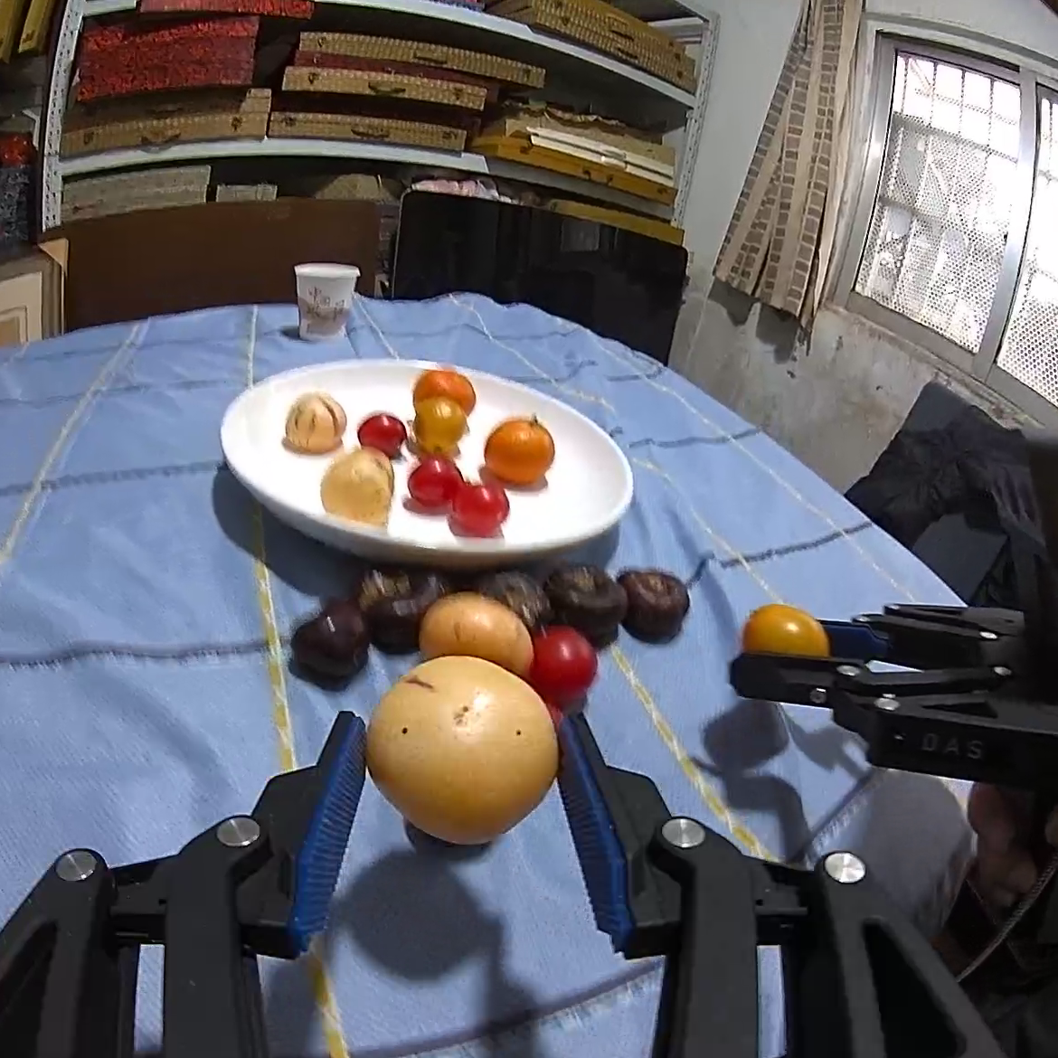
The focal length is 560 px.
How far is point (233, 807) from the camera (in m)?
0.169
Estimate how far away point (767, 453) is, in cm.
49.8
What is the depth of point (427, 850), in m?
0.170
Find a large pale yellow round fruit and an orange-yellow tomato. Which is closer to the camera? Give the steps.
Large pale yellow round fruit: at (461, 750), depth: about 10.6 cm
Orange-yellow tomato: at (785, 631), depth: about 18.8 cm
Comparison: 10.6 < 18.8
Closer to the camera: large pale yellow round fruit
